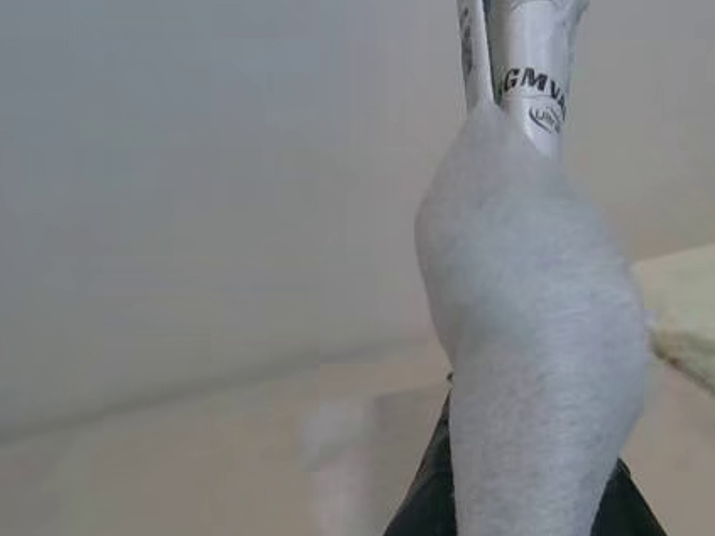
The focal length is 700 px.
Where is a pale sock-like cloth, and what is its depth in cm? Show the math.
Location: (534, 303)
Edges: (451, 430), (639, 410)
Apparent span = √((639 − 451)² + (430 − 410)²) = 189 px
Real span ≈ 1.9 cm
Depth = focal length × real span ÷ apparent span = 700 × 1.9 ÷ 189 = 7.0 cm
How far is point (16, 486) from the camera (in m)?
0.765
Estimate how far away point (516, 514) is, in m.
0.062
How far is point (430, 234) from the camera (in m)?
0.109
